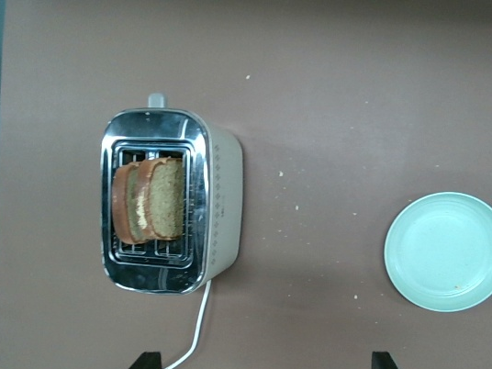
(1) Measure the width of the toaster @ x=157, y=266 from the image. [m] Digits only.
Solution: 0.210
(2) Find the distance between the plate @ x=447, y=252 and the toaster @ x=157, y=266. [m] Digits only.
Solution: 0.458
